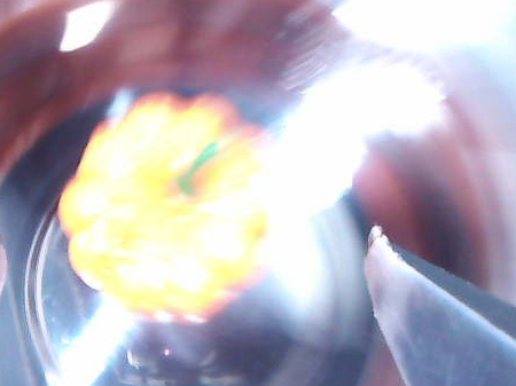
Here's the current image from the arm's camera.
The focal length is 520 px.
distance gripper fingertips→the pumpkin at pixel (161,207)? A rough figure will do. 4 cm
